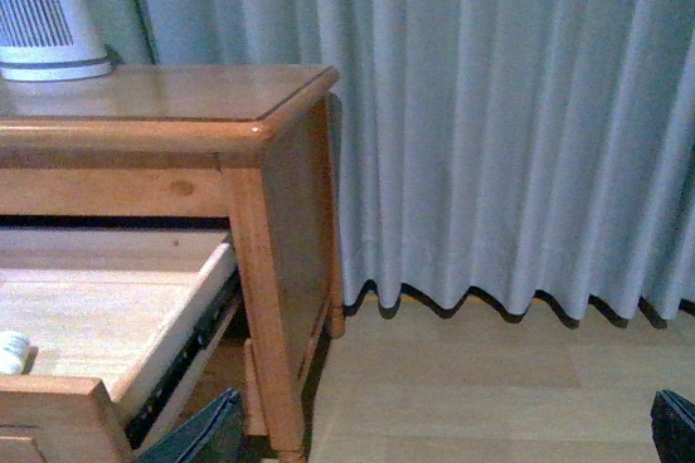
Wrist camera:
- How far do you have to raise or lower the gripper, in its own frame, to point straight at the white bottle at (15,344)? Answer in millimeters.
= down: 145
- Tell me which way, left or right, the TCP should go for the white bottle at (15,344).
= left
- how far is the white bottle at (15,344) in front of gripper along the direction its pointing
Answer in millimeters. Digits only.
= 224
